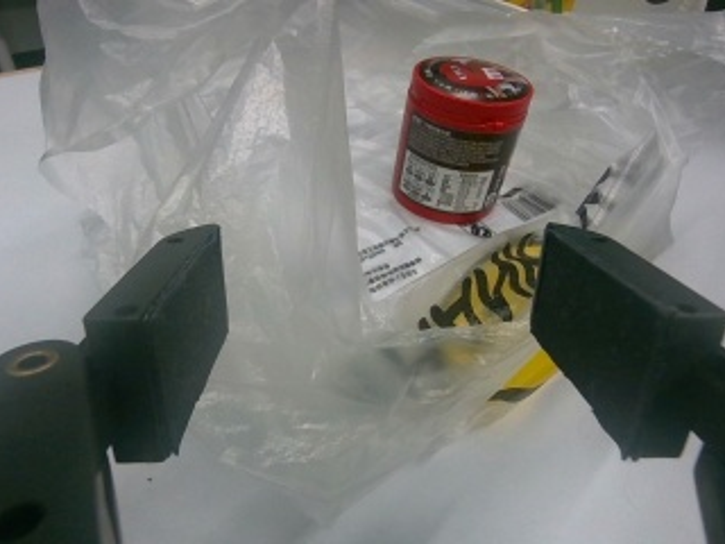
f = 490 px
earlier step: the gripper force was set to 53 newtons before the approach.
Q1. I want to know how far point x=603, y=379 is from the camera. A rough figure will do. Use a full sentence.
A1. Point x=603, y=379 is at a depth of 9 cm.

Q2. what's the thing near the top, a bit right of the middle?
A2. it's a small red container with a dark label and a round lid.

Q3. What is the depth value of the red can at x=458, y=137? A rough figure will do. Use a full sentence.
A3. The distance between the lens and the red can at x=458, y=137 is 25 cm.

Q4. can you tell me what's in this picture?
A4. a gripper with two black jaws is in front of a crumpled clear plastic bag on a white surface, with a red container and a yellow and black striped item by the bag.

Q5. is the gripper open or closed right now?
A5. it's open

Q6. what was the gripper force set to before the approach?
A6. it was set to 53 newtons.

